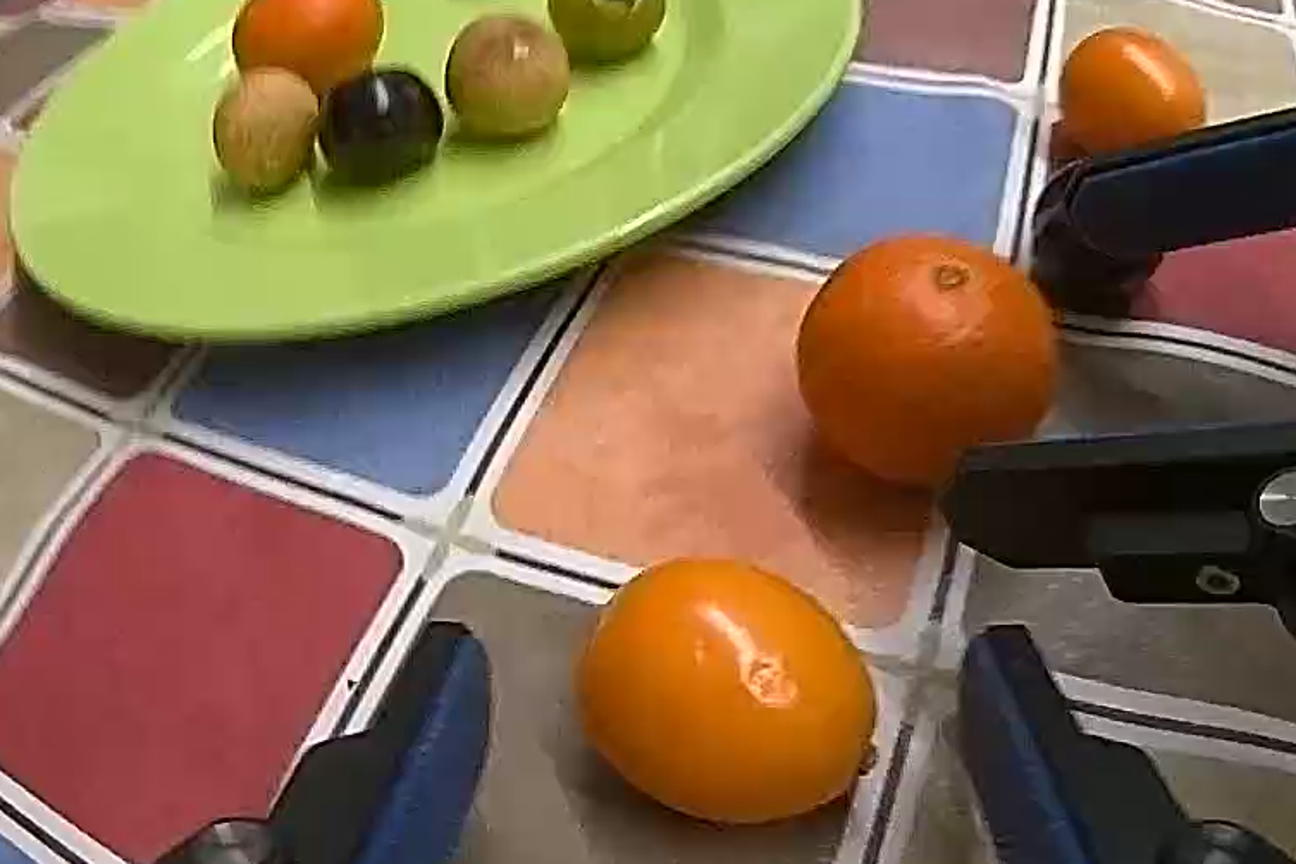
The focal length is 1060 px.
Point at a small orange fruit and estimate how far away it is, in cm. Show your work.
Pixel: (730, 701)
Edge pixels: (596, 628), (860, 760)
Size in pixels = sqrt((860 - 596)^2 + (760 - 628)^2) = 295 px
Actual size: about 3.6 cm
Depth = focal length * actual size / size in pixels = 1060 * 3.6 / 295 = 12.9 cm
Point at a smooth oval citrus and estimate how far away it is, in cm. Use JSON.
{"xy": [1131, 88], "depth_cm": 20.4}
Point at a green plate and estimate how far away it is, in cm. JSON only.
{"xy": [128, 221], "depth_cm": 21.6}
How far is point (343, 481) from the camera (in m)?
0.176
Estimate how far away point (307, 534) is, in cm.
16.9
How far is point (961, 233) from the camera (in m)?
0.211
